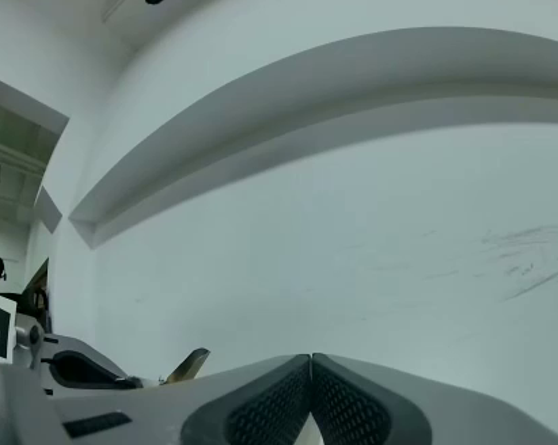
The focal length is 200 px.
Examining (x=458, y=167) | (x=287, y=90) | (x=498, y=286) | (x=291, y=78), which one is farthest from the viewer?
(x=287, y=90)

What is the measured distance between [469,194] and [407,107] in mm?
245

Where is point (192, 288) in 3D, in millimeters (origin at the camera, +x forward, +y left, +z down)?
(522, 238, 170)

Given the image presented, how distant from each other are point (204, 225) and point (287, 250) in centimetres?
25.9

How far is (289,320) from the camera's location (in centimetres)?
38.4

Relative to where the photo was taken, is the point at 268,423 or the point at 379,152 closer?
the point at 268,423

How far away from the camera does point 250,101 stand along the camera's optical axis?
0.480 m

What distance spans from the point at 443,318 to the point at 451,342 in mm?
50

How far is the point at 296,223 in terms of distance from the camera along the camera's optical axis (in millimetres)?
437

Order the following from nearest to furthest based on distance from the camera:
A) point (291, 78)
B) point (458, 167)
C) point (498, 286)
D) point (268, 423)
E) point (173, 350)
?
1. point (268, 423)
2. point (498, 286)
3. point (458, 167)
4. point (291, 78)
5. point (173, 350)

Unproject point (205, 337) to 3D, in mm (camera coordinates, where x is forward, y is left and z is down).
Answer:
(465, 195, 284)

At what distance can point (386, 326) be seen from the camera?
0.303 metres

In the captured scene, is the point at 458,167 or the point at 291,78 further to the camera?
the point at 291,78

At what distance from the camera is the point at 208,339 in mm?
459

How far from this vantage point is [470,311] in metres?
0.242

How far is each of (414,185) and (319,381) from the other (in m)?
0.395

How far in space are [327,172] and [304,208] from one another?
3.66 inches

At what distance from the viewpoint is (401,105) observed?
1.332 feet

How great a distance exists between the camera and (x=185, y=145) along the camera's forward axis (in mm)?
603

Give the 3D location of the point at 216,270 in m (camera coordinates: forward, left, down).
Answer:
(0.498, 0.158, 0.117)

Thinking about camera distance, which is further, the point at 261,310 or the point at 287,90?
the point at 287,90

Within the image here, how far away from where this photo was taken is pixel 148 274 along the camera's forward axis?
2.052 ft

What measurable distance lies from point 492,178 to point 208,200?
0.681m
